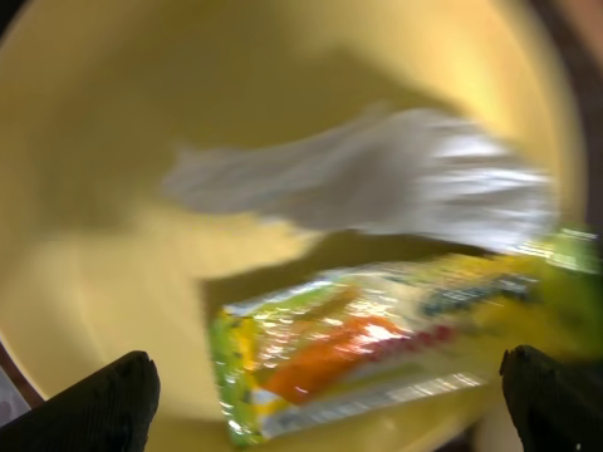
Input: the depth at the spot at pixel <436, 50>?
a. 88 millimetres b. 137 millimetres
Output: b
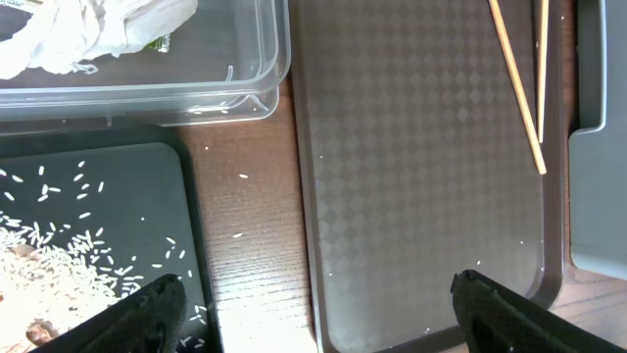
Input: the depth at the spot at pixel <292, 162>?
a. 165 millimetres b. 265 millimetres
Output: b
